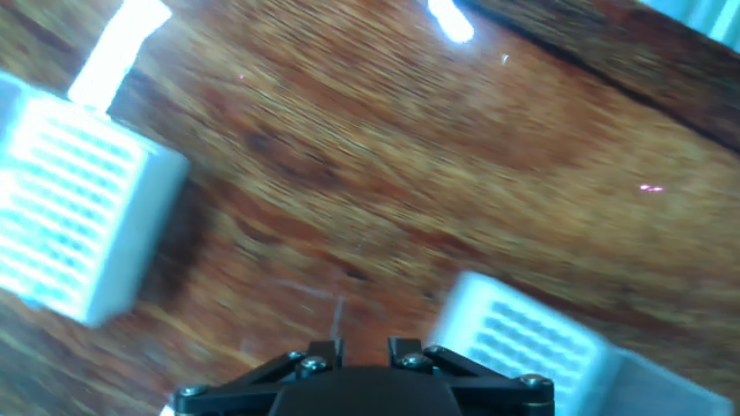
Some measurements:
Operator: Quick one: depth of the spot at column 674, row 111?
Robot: About 378 millimeters
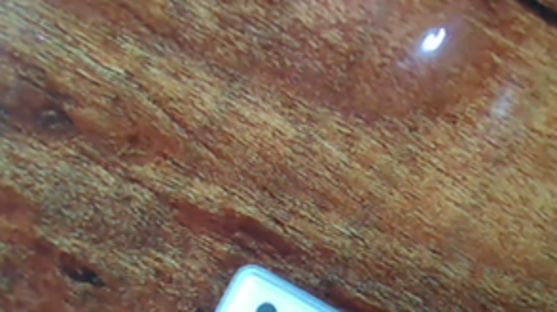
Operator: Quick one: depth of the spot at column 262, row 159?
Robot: About 384 millimeters
